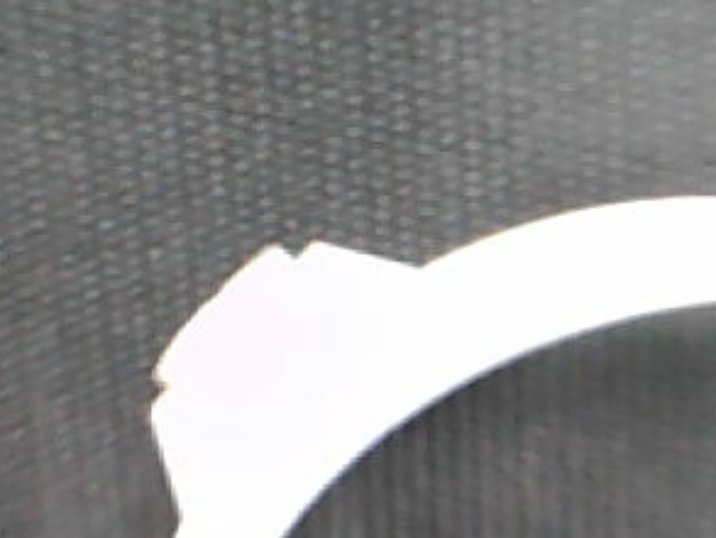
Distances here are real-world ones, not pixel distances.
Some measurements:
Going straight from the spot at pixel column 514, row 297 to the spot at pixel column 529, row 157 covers one inch.
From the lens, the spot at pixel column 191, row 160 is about five inches away.
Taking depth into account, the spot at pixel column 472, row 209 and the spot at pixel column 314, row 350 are one inch apart.
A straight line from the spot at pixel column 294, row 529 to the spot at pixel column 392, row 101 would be two inches long.
